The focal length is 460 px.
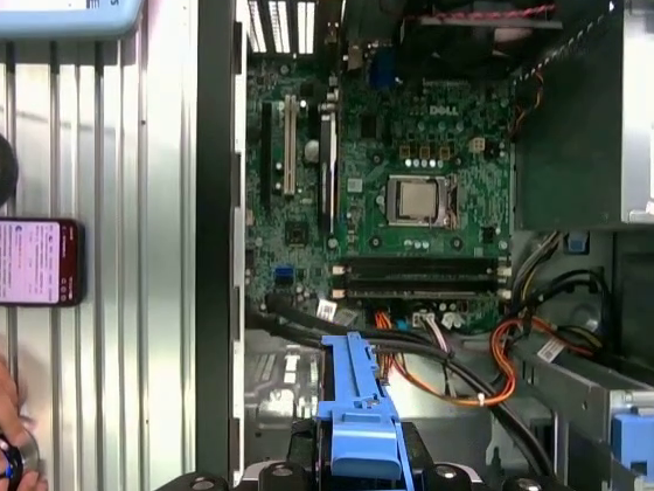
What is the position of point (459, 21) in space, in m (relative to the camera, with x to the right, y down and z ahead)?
(0.080, -0.134, 0.278)

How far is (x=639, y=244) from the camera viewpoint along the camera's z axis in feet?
1.33

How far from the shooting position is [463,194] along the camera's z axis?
1.385 ft

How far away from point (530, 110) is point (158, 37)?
0.34m

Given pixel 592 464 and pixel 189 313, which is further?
pixel 189 313

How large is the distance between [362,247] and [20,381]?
340mm

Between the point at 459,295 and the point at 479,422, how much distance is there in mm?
132

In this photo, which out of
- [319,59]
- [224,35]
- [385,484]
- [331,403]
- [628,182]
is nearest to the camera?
[385,484]

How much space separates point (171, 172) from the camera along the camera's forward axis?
16.90 inches

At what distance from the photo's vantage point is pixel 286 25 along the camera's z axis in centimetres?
35.4

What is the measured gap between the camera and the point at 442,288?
411 mm

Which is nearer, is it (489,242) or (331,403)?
(331,403)

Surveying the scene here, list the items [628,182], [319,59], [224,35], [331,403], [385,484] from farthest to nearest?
[319,59], [628,182], [224,35], [331,403], [385,484]

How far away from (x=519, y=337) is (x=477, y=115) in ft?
0.68

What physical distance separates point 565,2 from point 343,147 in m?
0.20

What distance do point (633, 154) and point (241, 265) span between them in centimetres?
25.0

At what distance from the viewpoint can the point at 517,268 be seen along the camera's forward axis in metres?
0.43

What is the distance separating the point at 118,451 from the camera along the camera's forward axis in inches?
16.76

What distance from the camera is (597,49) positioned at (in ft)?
1.02

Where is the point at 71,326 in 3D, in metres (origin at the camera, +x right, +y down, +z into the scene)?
(-0.236, 0.075, 0.424)

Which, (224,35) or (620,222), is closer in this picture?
(224,35)

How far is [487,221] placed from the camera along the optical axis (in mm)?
424

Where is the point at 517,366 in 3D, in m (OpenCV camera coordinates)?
(0.166, 0.105, 0.397)
